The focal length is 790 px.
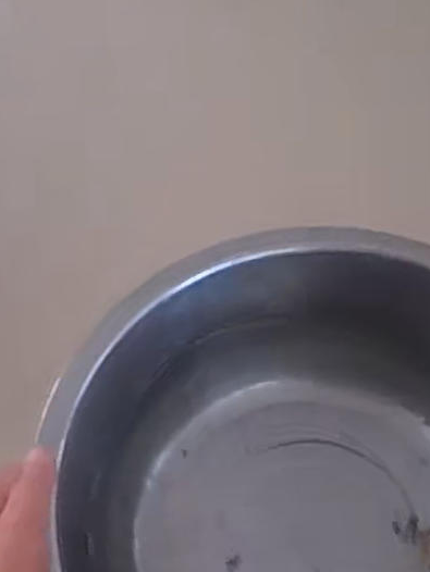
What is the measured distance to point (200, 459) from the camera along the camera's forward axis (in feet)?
1.908

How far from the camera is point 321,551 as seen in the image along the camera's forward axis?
565 millimetres

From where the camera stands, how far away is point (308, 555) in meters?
0.563

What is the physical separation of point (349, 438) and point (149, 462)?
0.161m

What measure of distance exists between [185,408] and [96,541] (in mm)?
118

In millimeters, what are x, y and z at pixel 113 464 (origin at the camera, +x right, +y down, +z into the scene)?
(-72, 128, 548)

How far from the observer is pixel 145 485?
56.8 cm

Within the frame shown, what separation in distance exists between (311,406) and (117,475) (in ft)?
0.533

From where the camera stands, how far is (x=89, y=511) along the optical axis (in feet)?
1.746

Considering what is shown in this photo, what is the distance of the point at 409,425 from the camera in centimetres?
61.3

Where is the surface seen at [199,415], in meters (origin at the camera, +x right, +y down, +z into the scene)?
(-0.012, 0.102, 0.601)

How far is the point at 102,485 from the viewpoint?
538mm

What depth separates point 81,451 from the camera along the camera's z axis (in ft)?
1.737

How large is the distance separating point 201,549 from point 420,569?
0.536 ft

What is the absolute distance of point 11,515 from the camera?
40.0cm

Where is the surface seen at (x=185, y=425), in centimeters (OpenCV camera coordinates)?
(-2.3, 10.8, 59.4)
